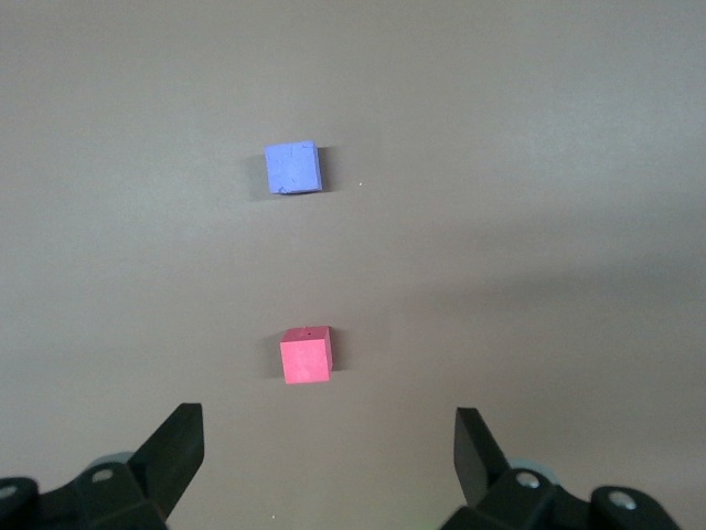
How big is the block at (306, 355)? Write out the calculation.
Real span ≈ 7.4 cm
Edge pixels: (304, 328), (308, 382)
Span in pixels = √((308 − 304)² + (382 − 328)²) = 54 px
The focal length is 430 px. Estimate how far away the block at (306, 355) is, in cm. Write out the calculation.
Distance from the camera = focal length × real span ÷ span in pixels = 430 × 7.4 ÷ 54 = 58.9 cm
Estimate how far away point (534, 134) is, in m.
0.574
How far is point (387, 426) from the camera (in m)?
0.640
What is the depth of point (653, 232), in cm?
59.1
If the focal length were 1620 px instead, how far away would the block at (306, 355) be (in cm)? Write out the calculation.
Distance from the camera = focal length × real span ÷ span in pixels = 1620 × 7.4 ÷ 54 = 222.0 cm
